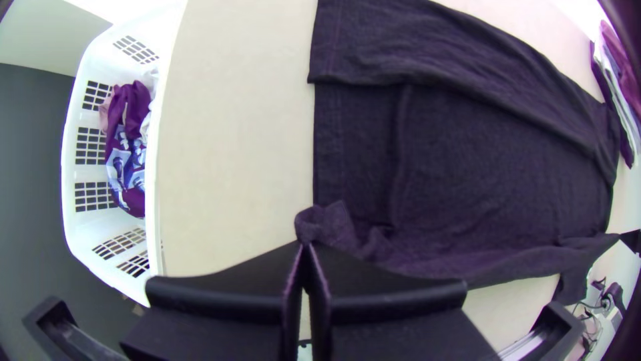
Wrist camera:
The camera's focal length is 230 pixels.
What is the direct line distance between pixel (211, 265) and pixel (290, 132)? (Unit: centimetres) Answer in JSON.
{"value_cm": 19.3}
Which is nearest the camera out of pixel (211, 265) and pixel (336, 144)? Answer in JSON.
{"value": "pixel (336, 144)"}
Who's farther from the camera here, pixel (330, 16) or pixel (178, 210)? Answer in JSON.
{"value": "pixel (178, 210)"}
